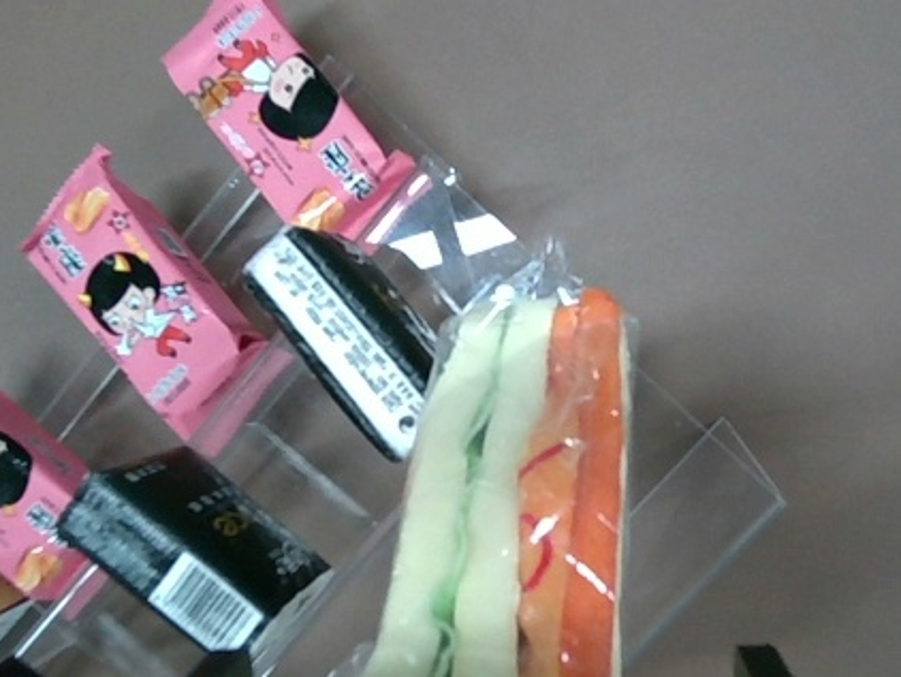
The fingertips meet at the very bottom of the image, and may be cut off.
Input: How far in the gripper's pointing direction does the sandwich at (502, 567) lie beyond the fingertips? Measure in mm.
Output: 17 mm.
